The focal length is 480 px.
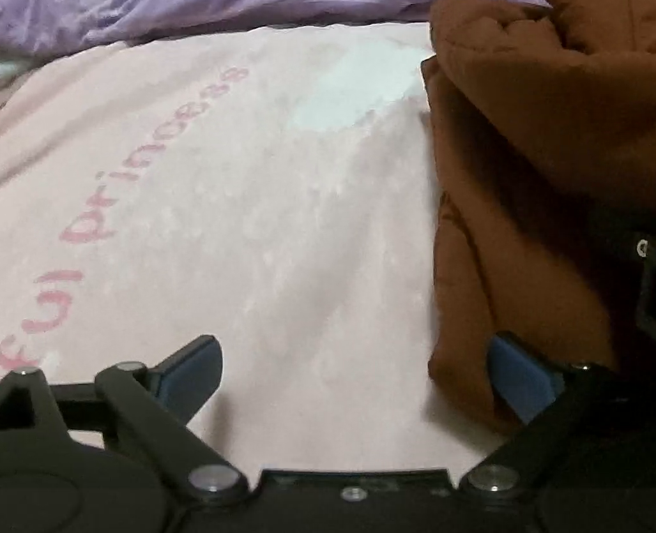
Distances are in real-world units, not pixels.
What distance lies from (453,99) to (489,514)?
18.9cm

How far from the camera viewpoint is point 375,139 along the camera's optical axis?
281 millimetres

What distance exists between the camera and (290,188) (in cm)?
25.9

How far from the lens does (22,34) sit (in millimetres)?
476

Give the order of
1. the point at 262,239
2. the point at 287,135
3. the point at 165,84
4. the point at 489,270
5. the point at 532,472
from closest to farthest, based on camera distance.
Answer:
the point at 532,472, the point at 489,270, the point at 262,239, the point at 287,135, the point at 165,84

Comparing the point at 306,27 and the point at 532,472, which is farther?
the point at 306,27

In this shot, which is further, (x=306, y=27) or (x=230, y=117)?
(x=306, y=27)

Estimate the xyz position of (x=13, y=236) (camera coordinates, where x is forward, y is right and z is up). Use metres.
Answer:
(0.256, -0.201, 0.015)

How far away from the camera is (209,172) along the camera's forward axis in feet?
0.919

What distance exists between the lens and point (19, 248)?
247mm

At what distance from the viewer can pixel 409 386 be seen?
0.555 ft

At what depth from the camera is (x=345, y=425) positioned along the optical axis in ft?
0.534

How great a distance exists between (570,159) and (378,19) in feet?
1.170

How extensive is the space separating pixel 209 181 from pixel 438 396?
0.182m

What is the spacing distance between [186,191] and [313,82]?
0.461ft

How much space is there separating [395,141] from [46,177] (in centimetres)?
24.8

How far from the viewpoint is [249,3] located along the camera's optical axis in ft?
1.390

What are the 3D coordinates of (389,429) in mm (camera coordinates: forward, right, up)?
(159, 21, -58)

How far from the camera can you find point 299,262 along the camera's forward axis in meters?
0.218

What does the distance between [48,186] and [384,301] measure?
25.0cm

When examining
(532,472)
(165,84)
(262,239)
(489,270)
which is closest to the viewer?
(532,472)

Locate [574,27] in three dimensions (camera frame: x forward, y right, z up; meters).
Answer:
(0.173, 0.111, 0.106)
